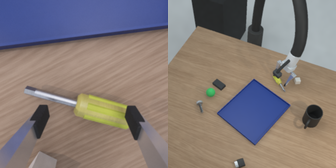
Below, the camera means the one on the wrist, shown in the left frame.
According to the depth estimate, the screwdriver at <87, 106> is 9.8 centimeters from the camera.
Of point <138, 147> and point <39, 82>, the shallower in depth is point <39, 82>.
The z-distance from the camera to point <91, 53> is 11.3 centimeters.
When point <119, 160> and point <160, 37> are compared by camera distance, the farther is point <119, 160>.
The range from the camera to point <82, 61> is 11.4 centimeters.
